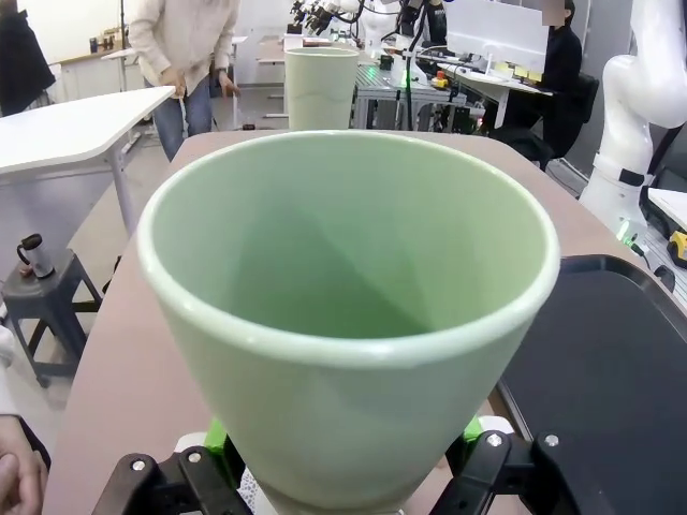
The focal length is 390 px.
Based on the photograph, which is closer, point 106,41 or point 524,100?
point 524,100

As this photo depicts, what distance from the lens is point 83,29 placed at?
2.939 m

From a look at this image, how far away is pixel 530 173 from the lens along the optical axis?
22.47 inches

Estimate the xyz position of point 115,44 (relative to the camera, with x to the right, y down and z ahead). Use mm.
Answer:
(-2283, -2200, 3040)

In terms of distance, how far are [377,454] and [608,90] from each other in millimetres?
794

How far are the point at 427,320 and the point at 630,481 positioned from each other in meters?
0.211

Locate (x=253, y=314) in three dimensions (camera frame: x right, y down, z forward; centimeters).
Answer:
(-2.7, 1.6, 11.8)

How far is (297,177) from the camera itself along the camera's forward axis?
0.355 ft

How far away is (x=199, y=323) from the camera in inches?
2.17

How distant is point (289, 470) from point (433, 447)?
0.101ft

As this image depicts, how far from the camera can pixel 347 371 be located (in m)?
0.052

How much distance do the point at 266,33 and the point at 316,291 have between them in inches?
186.17

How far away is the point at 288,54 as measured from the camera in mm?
385

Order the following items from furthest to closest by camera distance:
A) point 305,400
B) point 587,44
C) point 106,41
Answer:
point 106,41
point 587,44
point 305,400

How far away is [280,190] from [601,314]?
12.93 inches

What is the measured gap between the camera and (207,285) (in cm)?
9.5

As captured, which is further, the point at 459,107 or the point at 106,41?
the point at 106,41

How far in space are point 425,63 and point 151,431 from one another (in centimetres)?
246.2

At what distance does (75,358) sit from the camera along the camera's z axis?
3.405 ft

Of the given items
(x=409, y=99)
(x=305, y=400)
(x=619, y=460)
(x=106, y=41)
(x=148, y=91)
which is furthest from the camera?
(x=106, y=41)

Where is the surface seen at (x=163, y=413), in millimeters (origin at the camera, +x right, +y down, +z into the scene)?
(-109, 93, 210)

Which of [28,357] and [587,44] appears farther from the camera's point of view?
[587,44]

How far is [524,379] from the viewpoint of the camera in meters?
0.243
